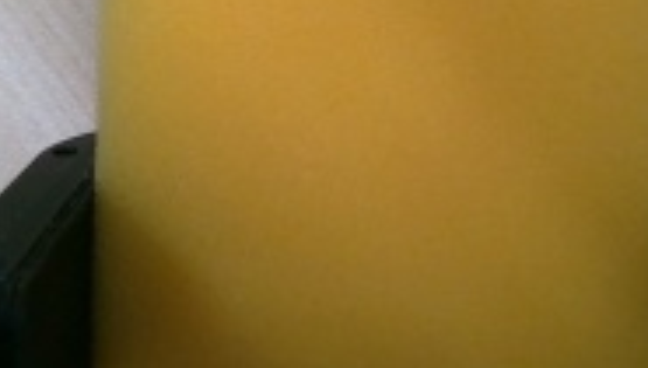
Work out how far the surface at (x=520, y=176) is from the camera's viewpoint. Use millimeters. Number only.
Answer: 80
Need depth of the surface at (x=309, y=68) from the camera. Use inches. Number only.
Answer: 3
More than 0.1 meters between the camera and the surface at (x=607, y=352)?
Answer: No.
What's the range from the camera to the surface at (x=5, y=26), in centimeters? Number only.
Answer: 12
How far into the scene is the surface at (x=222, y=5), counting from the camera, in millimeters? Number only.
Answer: 76
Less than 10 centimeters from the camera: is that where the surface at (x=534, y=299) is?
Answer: Yes.
